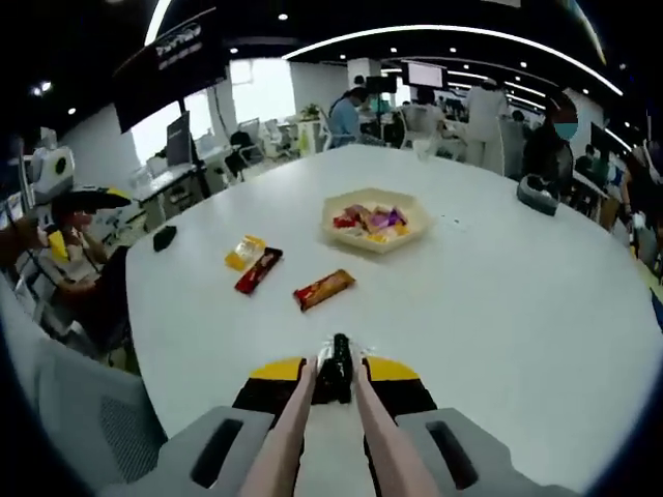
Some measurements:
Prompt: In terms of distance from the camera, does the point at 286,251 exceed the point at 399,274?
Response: yes

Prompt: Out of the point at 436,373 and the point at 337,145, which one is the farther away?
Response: The point at 337,145 is the farther one.

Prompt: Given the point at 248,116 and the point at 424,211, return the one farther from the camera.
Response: The more distant is the point at 248,116.

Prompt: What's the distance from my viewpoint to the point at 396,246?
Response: It's about 34.6 cm away.

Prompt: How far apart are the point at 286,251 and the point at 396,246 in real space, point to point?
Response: roughly 18.6 cm

